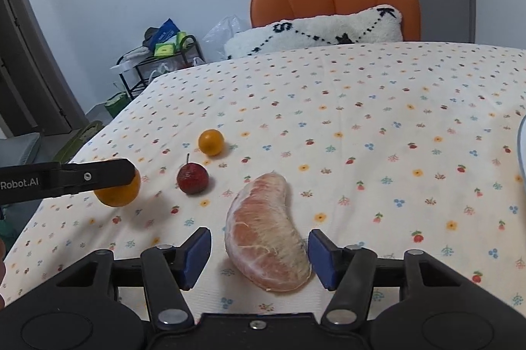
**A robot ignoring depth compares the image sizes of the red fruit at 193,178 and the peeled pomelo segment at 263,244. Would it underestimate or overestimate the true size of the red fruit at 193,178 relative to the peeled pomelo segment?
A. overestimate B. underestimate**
B

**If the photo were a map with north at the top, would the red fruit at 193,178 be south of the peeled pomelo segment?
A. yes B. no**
B

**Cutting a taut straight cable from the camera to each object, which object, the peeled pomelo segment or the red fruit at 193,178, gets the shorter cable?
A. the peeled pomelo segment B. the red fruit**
A

